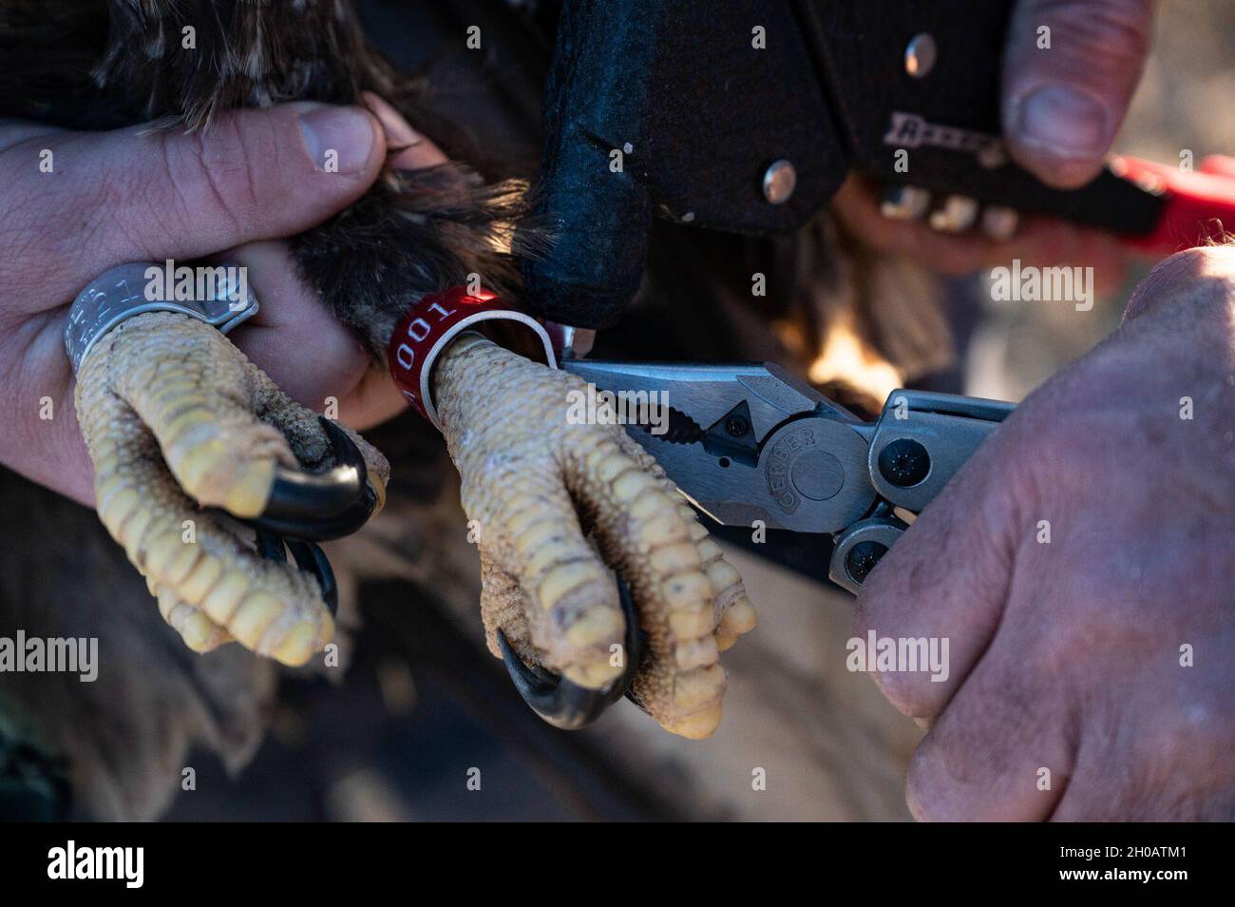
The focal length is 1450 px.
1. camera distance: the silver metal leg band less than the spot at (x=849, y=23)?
yes
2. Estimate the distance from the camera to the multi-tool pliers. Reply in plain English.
The camera sees the multi-tool pliers at a depth of 22.8 cm.
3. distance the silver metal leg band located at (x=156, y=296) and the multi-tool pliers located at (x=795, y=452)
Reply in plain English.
The distance from the silver metal leg band located at (x=156, y=296) to the multi-tool pliers located at (x=795, y=452) is 10.2 cm.
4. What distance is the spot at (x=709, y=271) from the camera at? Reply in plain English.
In camera coordinates, the spot at (x=709, y=271) has a depth of 31.7 cm.
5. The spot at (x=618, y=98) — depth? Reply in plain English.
In this image, the depth of the spot at (x=618, y=98) is roughly 22.2 cm.
